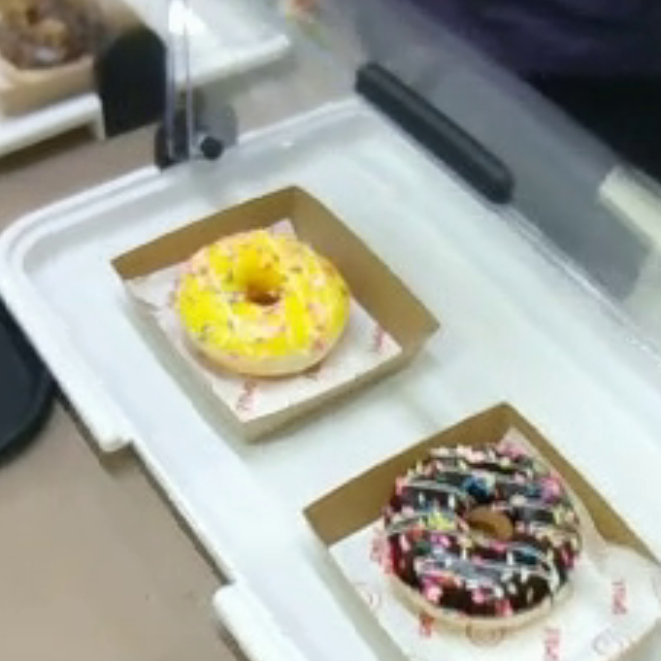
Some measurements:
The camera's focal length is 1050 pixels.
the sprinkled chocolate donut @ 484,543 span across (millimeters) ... 91
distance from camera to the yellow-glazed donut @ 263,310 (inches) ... 22
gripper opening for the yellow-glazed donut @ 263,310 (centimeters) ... 9
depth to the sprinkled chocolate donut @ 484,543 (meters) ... 0.47
